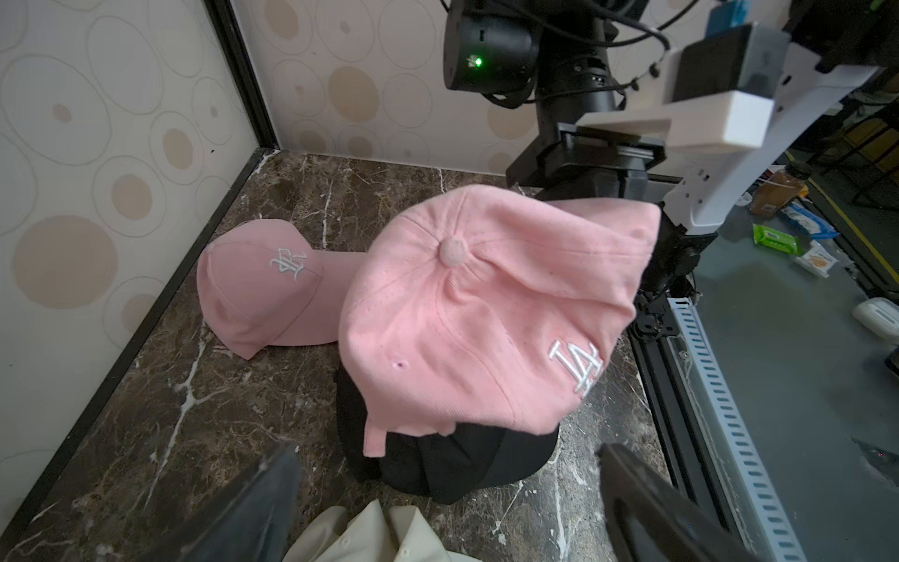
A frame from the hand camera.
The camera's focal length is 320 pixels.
Prompt: Which direction, left or right, aligns the end effector with the pink cap at (488, 307)?
Response: right

Prompt: How far in front of the end effector tip, along its axis, is the pink cap at (488, 307)? I need it in m. Number only.
Response: 0.071

Prompt: Along the approach direction, how far is the brim at (313, 329) past the fingertips? I need it in m. Number only.
Response: 0.305

Prompt: Is the brim at (313, 329) rightward of where the gripper currently is?
Response: no

